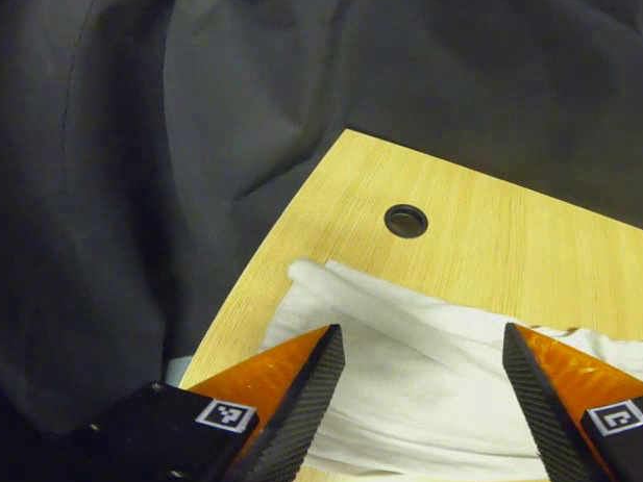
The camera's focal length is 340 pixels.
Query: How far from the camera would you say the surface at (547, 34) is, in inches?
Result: 8.6 inches, roughly.
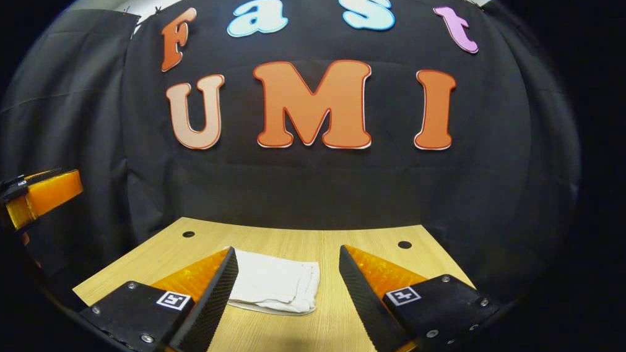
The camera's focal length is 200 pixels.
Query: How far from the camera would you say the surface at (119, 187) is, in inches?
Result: 22.4 inches, roughly.
